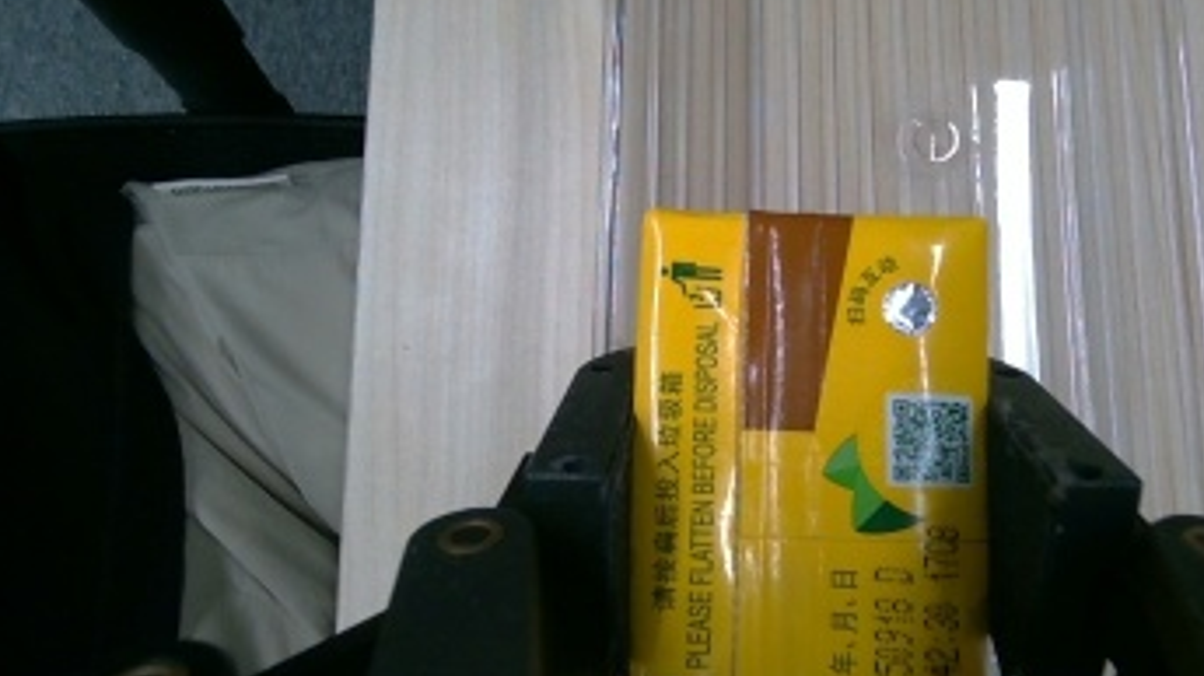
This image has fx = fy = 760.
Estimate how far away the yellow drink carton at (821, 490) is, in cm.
7.2
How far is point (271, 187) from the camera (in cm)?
31.2
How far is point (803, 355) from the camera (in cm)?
7.1
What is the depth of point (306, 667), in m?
0.06
